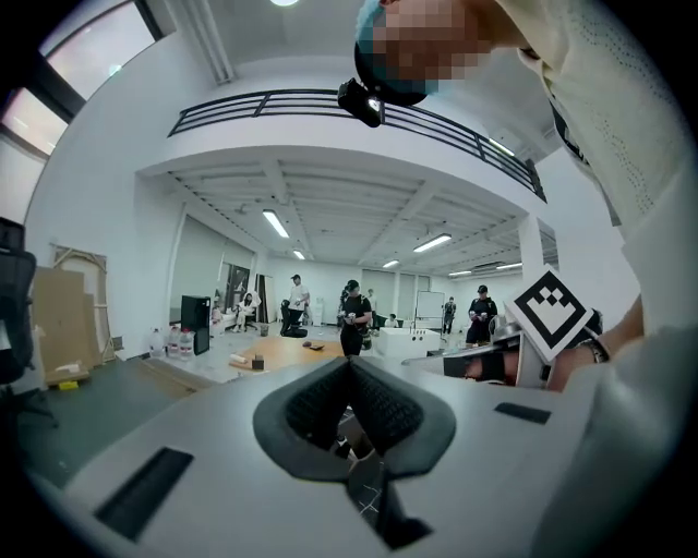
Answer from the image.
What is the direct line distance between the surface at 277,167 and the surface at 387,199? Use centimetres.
171 cm
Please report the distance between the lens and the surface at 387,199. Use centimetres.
250 cm
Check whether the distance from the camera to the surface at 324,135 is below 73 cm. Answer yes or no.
No
